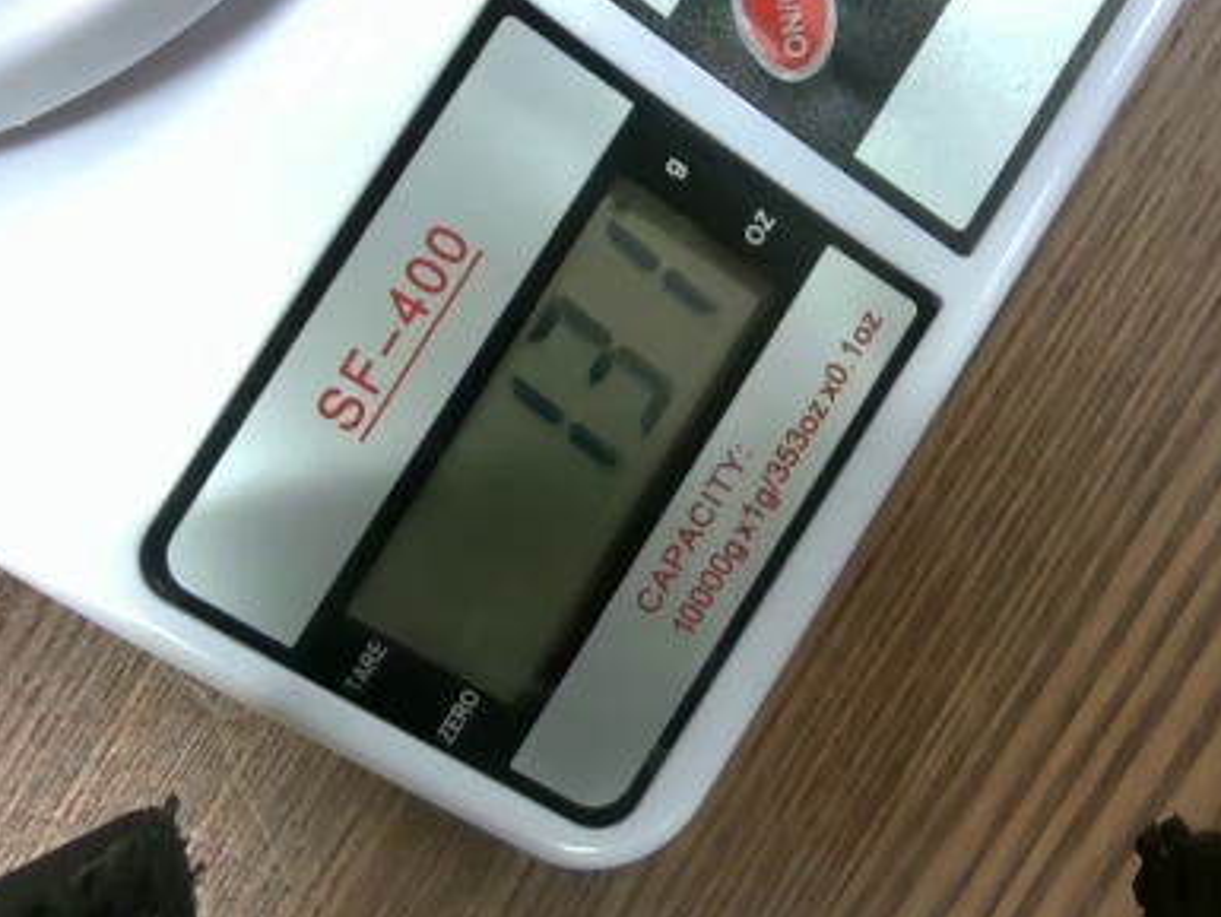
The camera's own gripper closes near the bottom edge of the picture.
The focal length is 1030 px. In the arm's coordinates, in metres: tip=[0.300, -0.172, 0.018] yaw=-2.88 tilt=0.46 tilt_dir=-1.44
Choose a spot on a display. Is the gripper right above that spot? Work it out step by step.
Display: at (483, 582)
Going straight down, the gripper lands at: (677, 827)
Error right in the picture ≈ -0.020 m
Error up in the picture ≈ 0.026 m
Picture right, in the arm's axes = (cos(yaw), sin(yaw)) = (cos(-2.88), sin(-2.88)) = (-0.966, -0.259)
Picture up, in the arm's axes = (-sin(yaw), cos(yaw)) = (0.259, -0.966)
Move = error right × picture right + error up × picture up = -0.020 × (-0.966, -0.259) + 0.026 × (0.259, -0.966) = (0.026, -0.020) m
Target = tip + move = (0.300, -0.172) + (0.026, -0.020) = (0.326, -0.192) m
Distance to move = √(0.026² + (-0.020)²) = 0.033 m
Lined up (within 0.02 m)? 0.033 ≥ 0.02, so no
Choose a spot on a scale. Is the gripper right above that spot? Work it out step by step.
Scale: at (407, 353)
Going straight down, the gripper lands at: (677, 827)
Error right in the picture ≈ -0.027 m
Error up in the picture ≈ 0.049 m
Picture right, in the arm's axes = (cos(yaw), sin(yaw)) = (cos(-2.88), sin(-2.88)) = (-0.966, -0.259)
Picture up, in the arm's axes = (-sin(yaw), cos(yaw)) = (0.259, -0.966)
Move = error right × picture right + error up × picture up = -0.027 × (-0.966, -0.259) + 0.049 × (0.259, -0.966) = (0.039, -0.040) m
Target = tip + move = (0.300, -0.172) + (0.039, -0.040) = (0.339, -0.212) m
Distance to move = √(0.039² + (-0.040)²) = 0.056 m
Lined up (within 0.02 m)? 0.056 ≥ 0.02, so no
